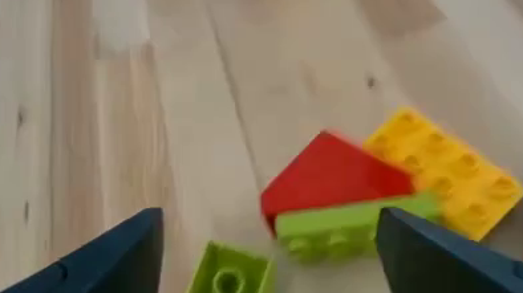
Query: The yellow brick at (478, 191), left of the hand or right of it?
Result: From what I can see, right.
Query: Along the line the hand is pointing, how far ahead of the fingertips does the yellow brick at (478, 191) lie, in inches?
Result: Around 2.5 in to go.
